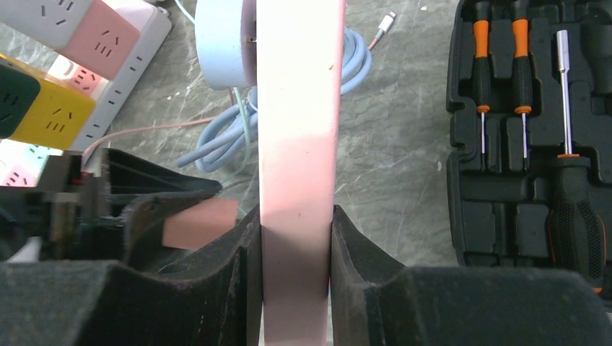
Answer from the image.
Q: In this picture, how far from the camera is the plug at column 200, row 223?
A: approx. 20 cm
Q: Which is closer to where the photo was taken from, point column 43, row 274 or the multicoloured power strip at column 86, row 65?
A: point column 43, row 274
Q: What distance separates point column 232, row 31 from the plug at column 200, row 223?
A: approx. 13 cm
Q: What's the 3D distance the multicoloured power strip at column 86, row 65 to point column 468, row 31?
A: approx. 34 cm
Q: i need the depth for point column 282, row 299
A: approx. 12 cm
